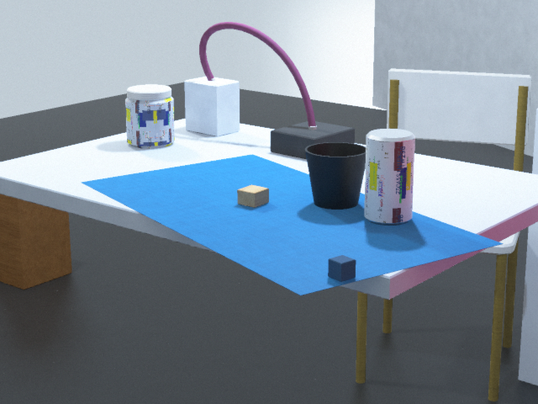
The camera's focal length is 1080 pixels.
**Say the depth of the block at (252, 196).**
1.54 metres

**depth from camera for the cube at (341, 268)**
1.25 metres

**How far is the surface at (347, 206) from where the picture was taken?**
1.54 metres

